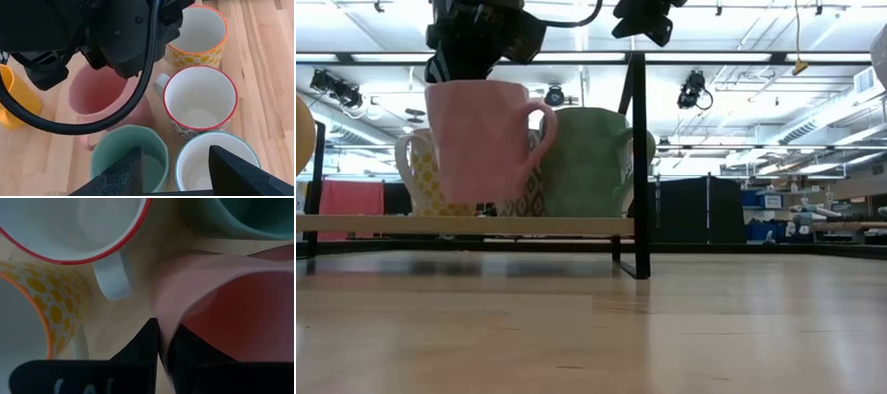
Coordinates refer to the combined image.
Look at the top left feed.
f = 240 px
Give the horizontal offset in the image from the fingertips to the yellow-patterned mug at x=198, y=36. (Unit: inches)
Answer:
Right by 2.1 in.
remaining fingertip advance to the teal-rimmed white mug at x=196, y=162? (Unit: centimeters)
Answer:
11.7 cm.
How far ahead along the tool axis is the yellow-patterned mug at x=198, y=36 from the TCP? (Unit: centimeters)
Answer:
27.0 cm.
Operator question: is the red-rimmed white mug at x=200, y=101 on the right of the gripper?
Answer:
Yes.
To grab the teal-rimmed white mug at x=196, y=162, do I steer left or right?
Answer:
Right.
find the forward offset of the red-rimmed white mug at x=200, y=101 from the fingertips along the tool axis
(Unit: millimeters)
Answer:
236 mm.
